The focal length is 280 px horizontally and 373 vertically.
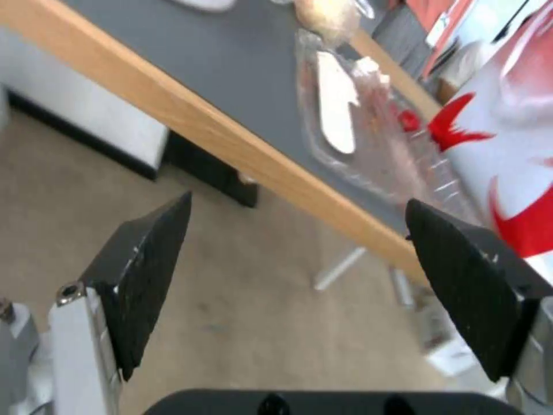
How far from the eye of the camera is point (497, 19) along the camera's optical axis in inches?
107.61

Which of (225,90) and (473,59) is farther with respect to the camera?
(473,59)

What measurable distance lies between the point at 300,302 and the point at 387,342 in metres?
0.617

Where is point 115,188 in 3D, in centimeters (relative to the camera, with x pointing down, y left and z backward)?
(-6.0, 61.1, -106.5)

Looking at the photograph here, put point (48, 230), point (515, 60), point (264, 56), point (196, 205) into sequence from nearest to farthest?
point (264, 56), point (515, 60), point (48, 230), point (196, 205)

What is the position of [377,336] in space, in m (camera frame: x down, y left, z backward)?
(0.541, -0.578, -1.584)

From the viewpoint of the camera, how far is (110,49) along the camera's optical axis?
0.533ft

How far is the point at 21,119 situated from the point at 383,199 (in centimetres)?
124.0

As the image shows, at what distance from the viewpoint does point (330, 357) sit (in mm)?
1342

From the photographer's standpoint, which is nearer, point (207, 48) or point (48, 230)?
point (207, 48)

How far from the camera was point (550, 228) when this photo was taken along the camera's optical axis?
0.370m

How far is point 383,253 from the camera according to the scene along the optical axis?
0.260 meters

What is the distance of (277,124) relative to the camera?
0.758 ft

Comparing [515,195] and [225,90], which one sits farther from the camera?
[515,195]

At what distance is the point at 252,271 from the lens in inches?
51.17

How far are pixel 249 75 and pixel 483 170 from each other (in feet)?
1.338

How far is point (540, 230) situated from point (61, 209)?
4.005 ft

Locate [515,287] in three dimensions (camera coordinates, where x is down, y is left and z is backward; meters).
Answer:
(0.017, -0.068, -0.079)

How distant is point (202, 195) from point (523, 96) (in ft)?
3.802

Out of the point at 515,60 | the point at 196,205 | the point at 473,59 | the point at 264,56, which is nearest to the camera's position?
the point at 264,56

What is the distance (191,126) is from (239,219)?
1.210 m

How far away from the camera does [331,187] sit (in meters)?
0.227

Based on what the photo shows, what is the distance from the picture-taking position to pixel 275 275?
4.464 feet
